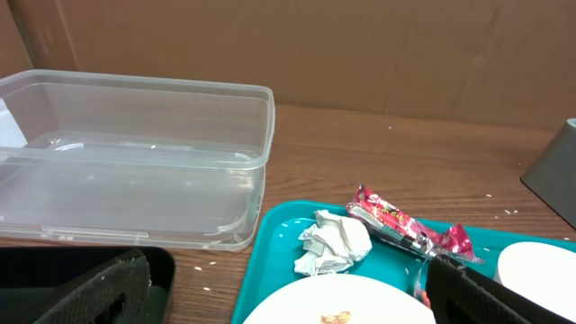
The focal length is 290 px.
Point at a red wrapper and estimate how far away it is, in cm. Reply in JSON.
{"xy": [453, 241], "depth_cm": 27.1}
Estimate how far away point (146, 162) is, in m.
0.24
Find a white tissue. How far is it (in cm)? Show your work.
Pixel: (337, 238)
Opposite edges: (300, 239), (368, 251)
Span in the image = sqrt((368 - 300)^2 + (251 - 239)^2) = 69 px
Actual span ≈ 6.5 cm
Distance from the camera = focal length * actual span / span in the image = 290 * 6.5 / 69 = 27.3 cm
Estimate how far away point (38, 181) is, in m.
0.34
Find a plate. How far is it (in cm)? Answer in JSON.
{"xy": [319, 296], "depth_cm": 24.6}
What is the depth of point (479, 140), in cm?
55.5
